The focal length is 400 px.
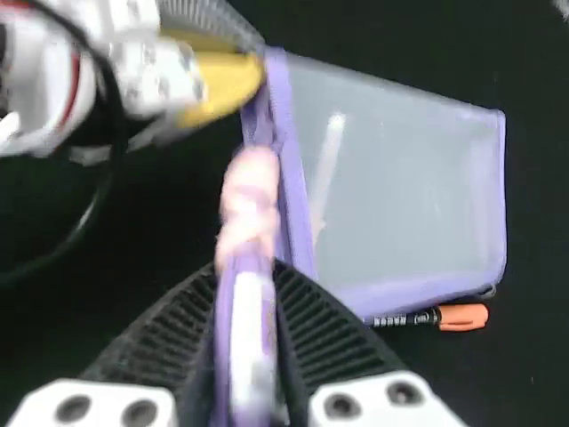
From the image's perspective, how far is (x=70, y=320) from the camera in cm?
21.5

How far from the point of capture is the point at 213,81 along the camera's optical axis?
0.16 metres

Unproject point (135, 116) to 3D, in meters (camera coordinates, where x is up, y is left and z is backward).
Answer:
(0.028, 0.044, -0.124)

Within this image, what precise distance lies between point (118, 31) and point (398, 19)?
0.25m

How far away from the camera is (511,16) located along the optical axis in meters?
0.34

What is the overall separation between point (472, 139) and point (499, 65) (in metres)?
0.07

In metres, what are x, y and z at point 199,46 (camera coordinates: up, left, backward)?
(0.073, 0.036, -0.180)

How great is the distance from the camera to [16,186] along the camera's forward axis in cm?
21.8

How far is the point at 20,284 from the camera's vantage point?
211mm

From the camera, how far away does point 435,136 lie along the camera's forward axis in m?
0.30

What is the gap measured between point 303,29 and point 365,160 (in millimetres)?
102

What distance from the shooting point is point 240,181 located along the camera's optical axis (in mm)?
128

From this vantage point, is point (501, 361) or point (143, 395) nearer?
point (143, 395)

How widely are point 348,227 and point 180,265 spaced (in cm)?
10.4

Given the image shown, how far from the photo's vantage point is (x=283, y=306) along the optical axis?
0.341 feet

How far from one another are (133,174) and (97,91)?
0.397ft

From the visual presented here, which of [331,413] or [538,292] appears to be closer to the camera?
[331,413]

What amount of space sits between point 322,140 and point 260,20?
3.67 inches

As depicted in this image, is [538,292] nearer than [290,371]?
No

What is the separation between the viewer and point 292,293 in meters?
0.11

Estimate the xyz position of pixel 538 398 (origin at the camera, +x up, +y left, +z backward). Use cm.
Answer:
(-13.9, -19.0, -29.4)
